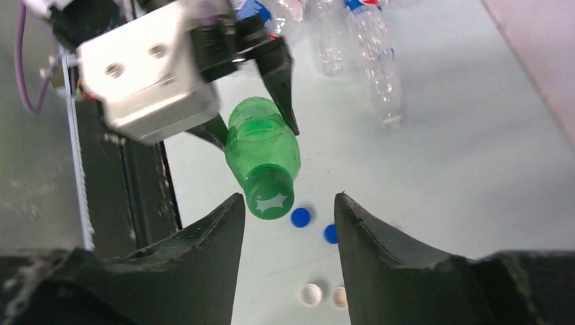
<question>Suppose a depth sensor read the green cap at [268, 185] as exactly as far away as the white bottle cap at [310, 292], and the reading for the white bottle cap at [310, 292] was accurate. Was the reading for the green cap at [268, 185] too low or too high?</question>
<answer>too high</answer>
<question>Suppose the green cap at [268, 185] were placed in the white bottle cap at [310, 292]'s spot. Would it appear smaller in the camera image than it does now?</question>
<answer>yes</answer>
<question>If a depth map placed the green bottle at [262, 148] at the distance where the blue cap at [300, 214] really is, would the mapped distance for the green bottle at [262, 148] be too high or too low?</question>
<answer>too high</answer>
